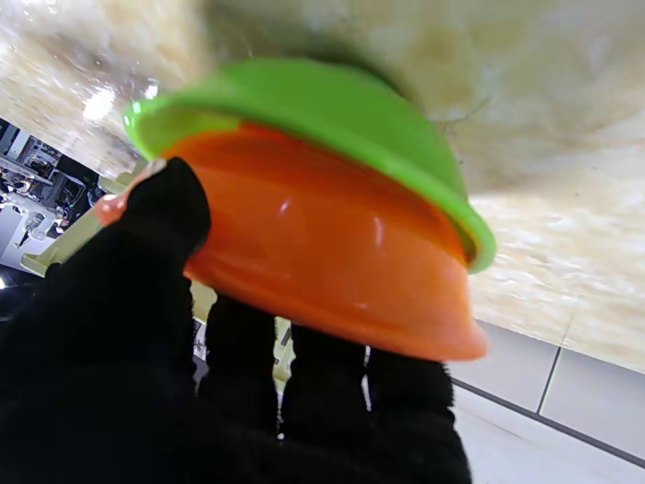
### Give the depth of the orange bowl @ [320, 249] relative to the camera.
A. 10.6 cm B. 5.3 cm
A

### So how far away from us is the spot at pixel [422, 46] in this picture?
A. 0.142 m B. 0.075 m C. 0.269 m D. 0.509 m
A

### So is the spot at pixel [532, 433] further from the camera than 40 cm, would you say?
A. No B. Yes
B

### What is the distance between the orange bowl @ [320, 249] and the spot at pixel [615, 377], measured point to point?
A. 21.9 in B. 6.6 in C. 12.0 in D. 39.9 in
A

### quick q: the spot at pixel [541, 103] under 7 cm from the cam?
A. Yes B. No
B

